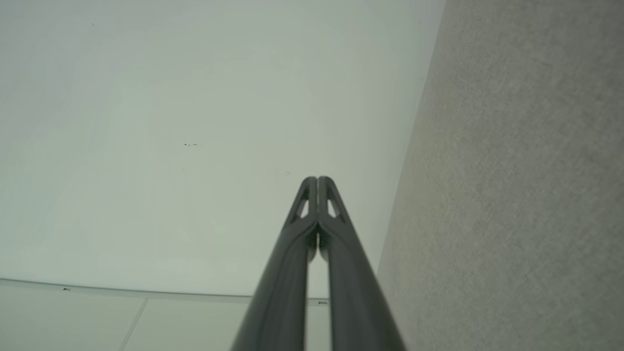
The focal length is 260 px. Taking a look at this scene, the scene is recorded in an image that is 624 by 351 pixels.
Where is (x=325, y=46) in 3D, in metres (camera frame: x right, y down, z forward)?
(0.027, -0.263, 0.515)

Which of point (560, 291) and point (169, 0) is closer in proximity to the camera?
point (560, 291)

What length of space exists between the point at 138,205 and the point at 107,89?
1.262 feet

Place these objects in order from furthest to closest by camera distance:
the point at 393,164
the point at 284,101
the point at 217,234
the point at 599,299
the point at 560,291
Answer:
the point at 217,234 > the point at 393,164 > the point at 284,101 > the point at 560,291 > the point at 599,299

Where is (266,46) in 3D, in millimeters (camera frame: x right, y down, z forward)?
(-92, -265, 521)

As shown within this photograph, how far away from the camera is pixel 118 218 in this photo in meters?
0.866

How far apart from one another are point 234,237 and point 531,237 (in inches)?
34.03

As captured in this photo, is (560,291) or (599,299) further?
(560,291)

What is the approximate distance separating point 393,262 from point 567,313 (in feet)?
1.136

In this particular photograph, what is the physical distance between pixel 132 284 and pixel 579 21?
1.397 metres

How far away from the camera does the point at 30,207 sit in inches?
32.98

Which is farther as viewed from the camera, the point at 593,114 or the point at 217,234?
the point at 217,234

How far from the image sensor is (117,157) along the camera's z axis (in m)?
0.716

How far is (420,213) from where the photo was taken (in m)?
0.350

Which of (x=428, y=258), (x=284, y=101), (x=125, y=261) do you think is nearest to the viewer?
(x=428, y=258)

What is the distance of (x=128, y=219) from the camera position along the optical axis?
2.847ft

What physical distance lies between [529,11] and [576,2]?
0.119ft

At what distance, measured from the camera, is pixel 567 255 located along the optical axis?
0.143m

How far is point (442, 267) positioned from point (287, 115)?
1.497ft

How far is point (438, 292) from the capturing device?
0.297 meters

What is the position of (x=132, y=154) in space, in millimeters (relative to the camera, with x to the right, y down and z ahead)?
(-493, -59, 707)

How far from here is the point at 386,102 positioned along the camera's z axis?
22.94 inches

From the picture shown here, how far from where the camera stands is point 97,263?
3.339 feet
